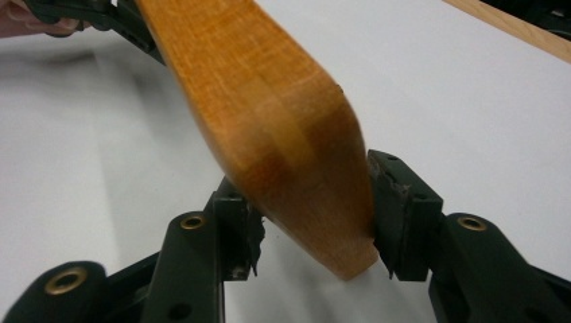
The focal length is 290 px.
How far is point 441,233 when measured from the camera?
0.069m

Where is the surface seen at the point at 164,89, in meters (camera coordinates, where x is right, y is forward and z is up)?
(-0.093, 0.227, 0.057)

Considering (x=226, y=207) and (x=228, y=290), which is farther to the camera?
(x=228, y=290)

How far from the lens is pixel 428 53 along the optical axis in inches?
10.23

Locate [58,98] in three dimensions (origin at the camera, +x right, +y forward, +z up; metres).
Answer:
(-0.170, 0.218, 0.048)

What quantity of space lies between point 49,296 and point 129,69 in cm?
23.3

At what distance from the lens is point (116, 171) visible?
0.177 m

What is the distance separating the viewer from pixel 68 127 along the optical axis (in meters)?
0.200

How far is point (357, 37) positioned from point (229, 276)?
26.3 cm

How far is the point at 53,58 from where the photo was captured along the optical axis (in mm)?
250

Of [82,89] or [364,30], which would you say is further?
[364,30]

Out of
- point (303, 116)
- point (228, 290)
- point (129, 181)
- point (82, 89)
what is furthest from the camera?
point (82, 89)

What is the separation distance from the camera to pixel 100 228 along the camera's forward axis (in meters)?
0.154

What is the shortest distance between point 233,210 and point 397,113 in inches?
6.75

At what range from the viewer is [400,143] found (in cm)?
19.1

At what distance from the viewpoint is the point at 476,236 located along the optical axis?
0.064m

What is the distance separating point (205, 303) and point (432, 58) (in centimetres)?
27.5

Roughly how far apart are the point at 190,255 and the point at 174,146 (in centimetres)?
14.3

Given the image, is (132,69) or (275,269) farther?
(132,69)

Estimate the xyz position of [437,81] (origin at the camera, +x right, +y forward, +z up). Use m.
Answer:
(0.122, 0.233, 0.065)

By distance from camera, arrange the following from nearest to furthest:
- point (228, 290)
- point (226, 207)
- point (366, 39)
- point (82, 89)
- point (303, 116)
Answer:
point (303, 116) < point (226, 207) < point (228, 290) < point (82, 89) < point (366, 39)

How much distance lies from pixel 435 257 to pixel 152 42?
0.161 meters

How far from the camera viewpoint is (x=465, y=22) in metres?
0.297
